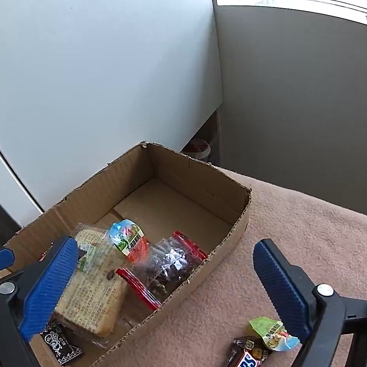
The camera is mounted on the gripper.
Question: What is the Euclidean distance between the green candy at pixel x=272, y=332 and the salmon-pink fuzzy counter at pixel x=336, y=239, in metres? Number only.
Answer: 0.136

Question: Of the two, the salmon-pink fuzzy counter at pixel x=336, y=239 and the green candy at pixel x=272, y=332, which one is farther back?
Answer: salmon-pink fuzzy counter

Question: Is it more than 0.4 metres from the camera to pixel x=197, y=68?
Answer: Yes.

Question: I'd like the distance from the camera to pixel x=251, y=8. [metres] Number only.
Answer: 0.483

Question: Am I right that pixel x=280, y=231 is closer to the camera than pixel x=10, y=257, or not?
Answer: No.

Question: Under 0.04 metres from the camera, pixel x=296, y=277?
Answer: No.

